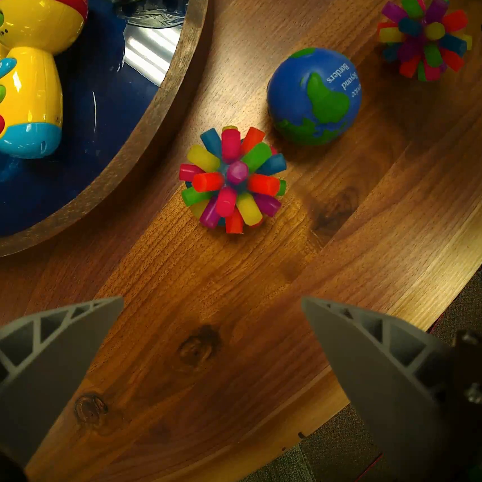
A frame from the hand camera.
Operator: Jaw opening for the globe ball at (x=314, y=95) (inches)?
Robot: 2.4 inches
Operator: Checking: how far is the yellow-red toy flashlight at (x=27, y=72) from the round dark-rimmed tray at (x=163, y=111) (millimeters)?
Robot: 102 millimeters
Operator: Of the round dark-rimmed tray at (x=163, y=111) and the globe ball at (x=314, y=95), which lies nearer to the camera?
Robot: the globe ball
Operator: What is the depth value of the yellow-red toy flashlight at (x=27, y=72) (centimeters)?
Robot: 16.8 centimeters
